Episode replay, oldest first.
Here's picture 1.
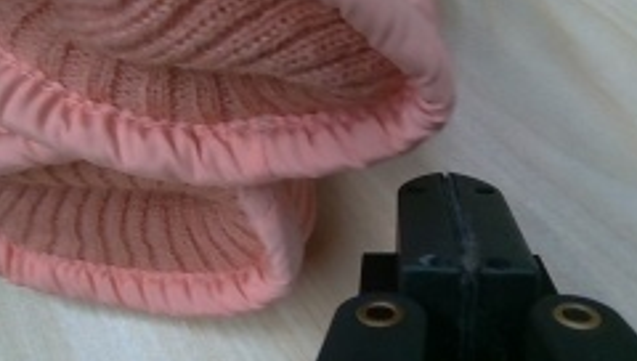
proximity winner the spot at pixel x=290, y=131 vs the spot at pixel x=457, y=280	spot at pixel x=457, y=280
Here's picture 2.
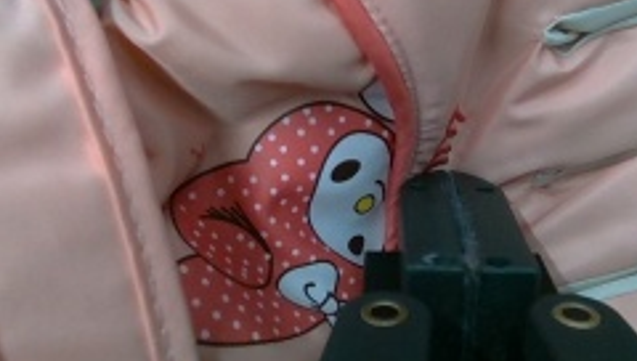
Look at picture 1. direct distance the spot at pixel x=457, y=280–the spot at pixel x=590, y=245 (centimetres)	7
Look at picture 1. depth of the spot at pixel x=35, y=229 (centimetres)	13
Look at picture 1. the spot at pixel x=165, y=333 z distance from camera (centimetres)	14
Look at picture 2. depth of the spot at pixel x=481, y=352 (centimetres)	7
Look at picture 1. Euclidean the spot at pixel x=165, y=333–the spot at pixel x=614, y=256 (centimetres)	10
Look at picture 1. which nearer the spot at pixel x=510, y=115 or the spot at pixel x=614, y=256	spot at pixel x=614, y=256
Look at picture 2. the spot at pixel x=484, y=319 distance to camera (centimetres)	7
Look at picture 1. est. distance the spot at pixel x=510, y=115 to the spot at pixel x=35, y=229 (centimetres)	11
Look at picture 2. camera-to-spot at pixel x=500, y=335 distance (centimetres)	7
